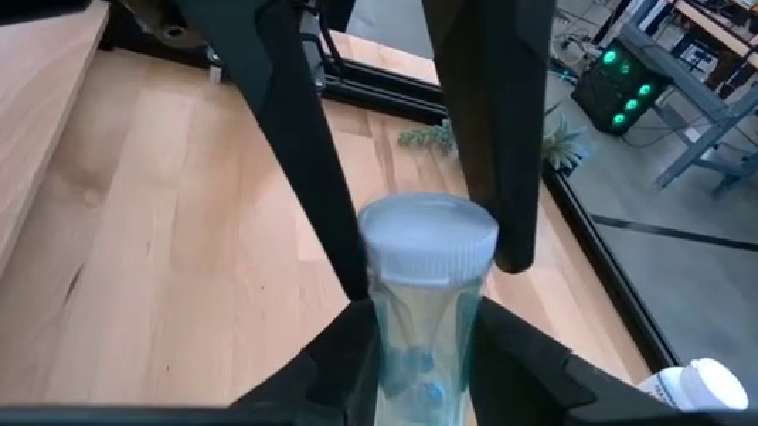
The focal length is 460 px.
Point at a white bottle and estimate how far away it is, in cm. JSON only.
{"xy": [697, 387], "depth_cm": 32.5}
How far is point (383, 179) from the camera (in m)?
0.477
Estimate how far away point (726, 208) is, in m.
3.213
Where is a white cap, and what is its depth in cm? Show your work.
Location: (430, 231)
Endpoints: (364, 239), (496, 239)
Size in the image = 496 − 364 = 132 px
Physical size ≈ 2.4 cm
Distance = focal length × physical size / size in the image = 460 × 2.4 / 132 = 8.4 cm
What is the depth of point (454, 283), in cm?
8.3
